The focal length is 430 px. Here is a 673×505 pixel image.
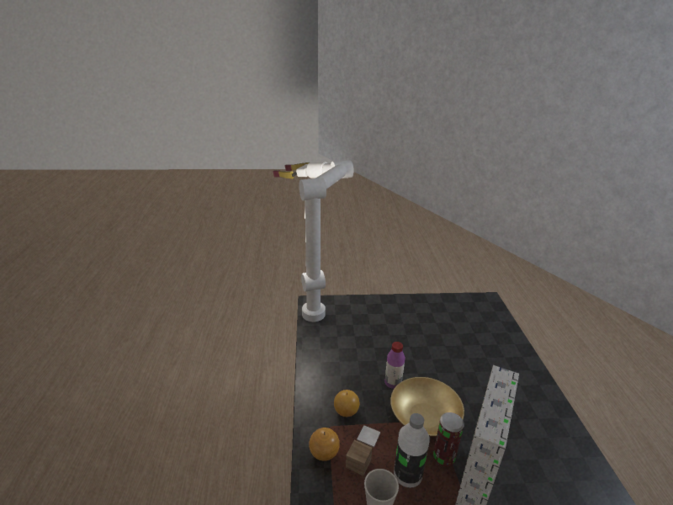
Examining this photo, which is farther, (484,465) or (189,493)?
(189,493)

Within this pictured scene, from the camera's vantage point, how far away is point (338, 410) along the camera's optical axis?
1111 mm

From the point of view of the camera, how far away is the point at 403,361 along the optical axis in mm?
1179

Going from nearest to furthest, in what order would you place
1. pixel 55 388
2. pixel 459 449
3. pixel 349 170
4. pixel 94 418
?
1. pixel 459 449
2. pixel 349 170
3. pixel 94 418
4. pixel 55 388

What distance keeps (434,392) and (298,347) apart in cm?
44.1

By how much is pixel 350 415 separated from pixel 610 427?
1714mm

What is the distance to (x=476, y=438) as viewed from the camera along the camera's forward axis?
2.487 ft

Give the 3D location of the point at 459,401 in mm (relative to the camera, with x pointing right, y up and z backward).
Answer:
(326, -393, -1130)

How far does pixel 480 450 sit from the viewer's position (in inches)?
30.19

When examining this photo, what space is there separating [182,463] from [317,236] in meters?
1.312

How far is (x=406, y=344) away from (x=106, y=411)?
5.423 ft

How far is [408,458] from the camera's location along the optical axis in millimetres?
922

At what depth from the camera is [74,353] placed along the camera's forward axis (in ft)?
8.185

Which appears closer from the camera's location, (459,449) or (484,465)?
(484,465)

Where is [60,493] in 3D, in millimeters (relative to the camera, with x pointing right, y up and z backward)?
(-1150, -1006, -1783)

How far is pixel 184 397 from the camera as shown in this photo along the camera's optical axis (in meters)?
2.227

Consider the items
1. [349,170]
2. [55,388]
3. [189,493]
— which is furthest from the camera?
[55,388]

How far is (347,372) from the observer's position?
127.3cm

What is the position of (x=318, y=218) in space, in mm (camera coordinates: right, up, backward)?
(-55, 103, -1296)

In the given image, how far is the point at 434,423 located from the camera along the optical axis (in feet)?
3.659

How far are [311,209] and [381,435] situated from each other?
64.8 centimetres

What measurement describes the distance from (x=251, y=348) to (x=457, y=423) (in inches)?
70.25
